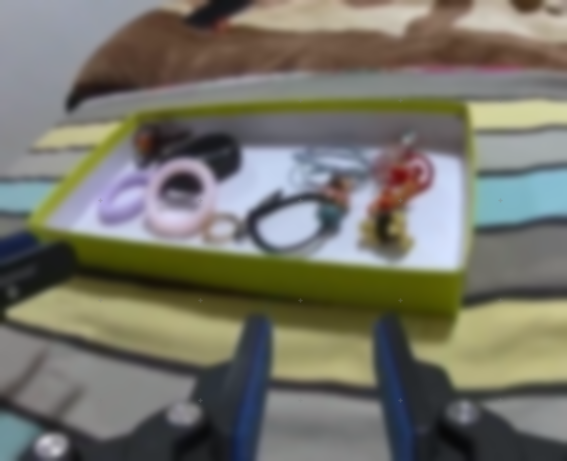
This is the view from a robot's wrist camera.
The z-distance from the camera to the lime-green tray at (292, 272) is 20.5 cm.
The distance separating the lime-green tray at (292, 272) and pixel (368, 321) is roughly 4.2 cm.
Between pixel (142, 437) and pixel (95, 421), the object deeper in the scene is pixel (95, 421).
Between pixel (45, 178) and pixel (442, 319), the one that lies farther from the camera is pixel (45, 178).
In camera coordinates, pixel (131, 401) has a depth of 19.6 cm.
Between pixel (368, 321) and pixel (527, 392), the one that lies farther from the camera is pixel (368, 321).
